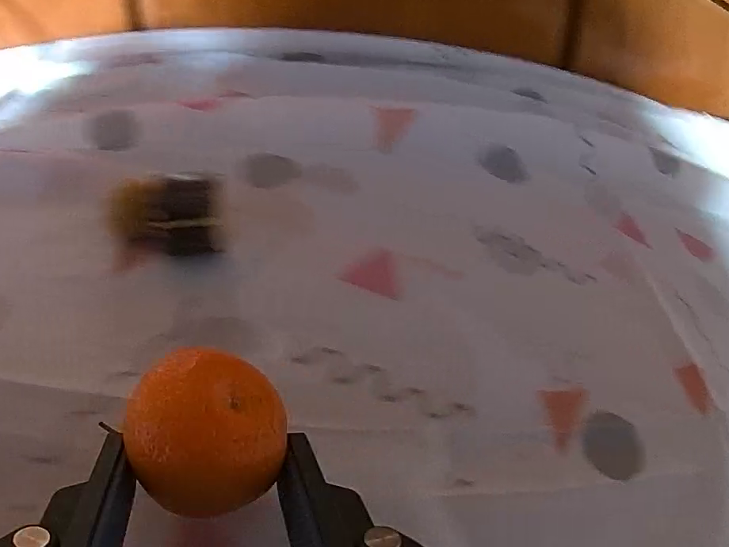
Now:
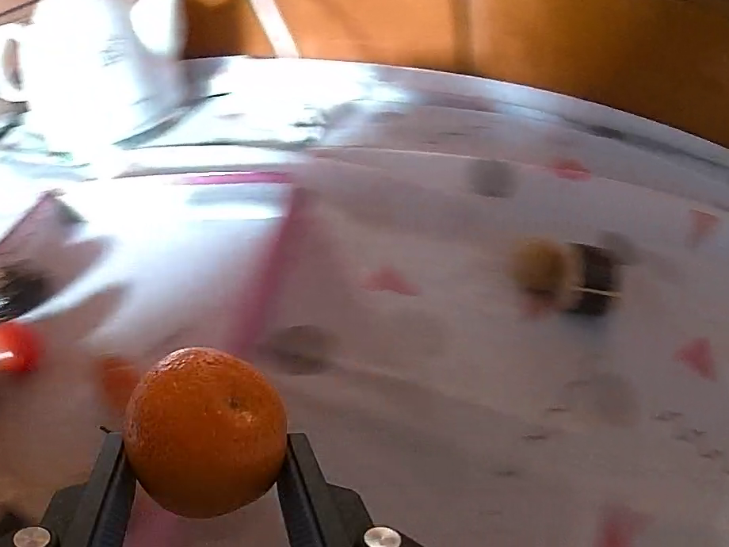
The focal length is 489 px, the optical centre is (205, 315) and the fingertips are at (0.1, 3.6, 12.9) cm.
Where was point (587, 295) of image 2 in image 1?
[174, 230]
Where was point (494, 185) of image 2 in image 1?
[118, 137]
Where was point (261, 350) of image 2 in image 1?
out of view
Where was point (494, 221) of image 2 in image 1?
[103, 175]
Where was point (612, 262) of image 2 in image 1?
[211, 184]
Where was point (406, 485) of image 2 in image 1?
out of view
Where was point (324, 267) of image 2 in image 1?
out of view
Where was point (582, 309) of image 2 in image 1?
[186, 248]
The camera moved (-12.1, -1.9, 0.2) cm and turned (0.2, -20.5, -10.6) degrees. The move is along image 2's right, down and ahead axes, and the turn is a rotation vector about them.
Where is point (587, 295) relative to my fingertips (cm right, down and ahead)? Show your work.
Same point in image 1: (174, 230)
Lens distortion: too large to triangulate
Depth ≈ 18.2 cm
Right of the camera ≈ 18.5 cm
Down from the camera ≈ -1.0 cm
From the fingertips = (right, down, depth) - fingertips = (18.5, -1.0, 18.2) - (0.1, 3.6, 12.9) = (18.4, -4.6, 5.3) cm
If I closed now, would that point be between the fingertips? no
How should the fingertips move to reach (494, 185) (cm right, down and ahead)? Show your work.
Same point in image 1: (118, 137)
Lens distortion: too large to triangulate
Depth ≈ 26.7 cm
Right of the camera ≈ 18.7 cm
Down from the camera ≈ -8.4 cm
From the fingertips = (right, down, depth) - fingertips = (18.7, -8.4, 26.7) - (0.1, 3.6, 12.9) = (18.6, -12.0, 13.8) cm
If I closed now, would that point be between the fingertips? no
